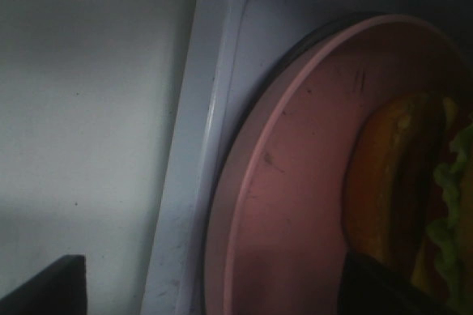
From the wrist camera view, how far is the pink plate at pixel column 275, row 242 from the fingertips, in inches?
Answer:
around 3 inches
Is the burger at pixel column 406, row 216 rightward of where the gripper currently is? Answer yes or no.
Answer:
yes
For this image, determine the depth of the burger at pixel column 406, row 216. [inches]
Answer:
around 7 inches
